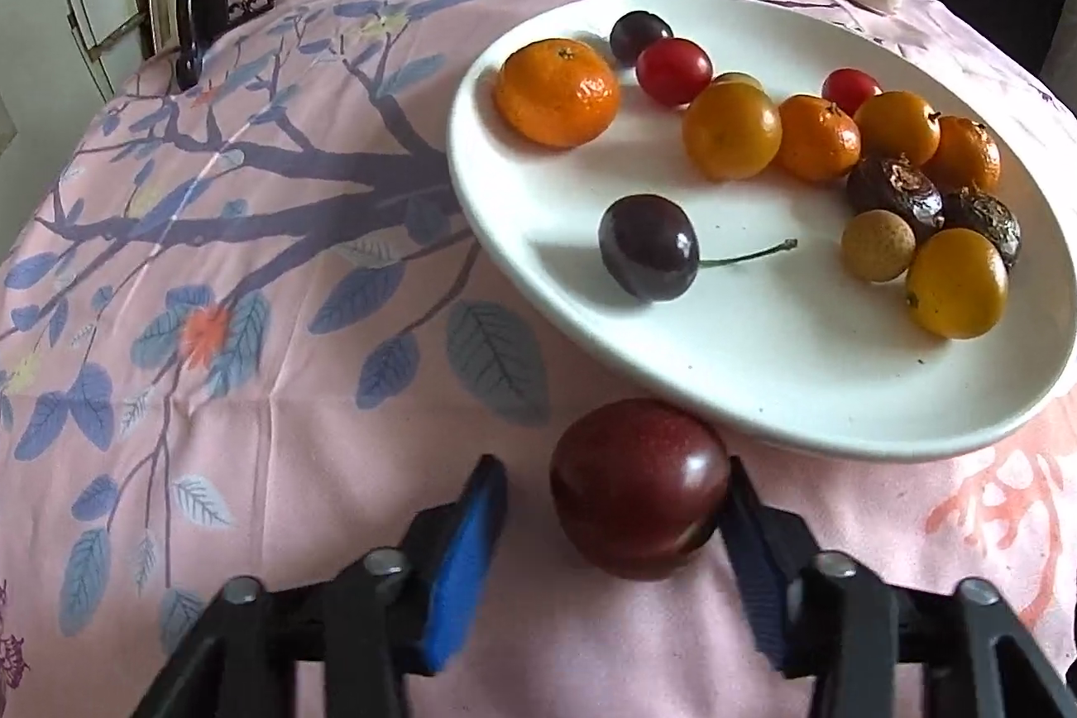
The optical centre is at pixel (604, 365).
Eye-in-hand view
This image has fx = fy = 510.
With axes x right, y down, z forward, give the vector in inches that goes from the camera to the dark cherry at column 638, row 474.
(0.2, 1.0, 3.7)

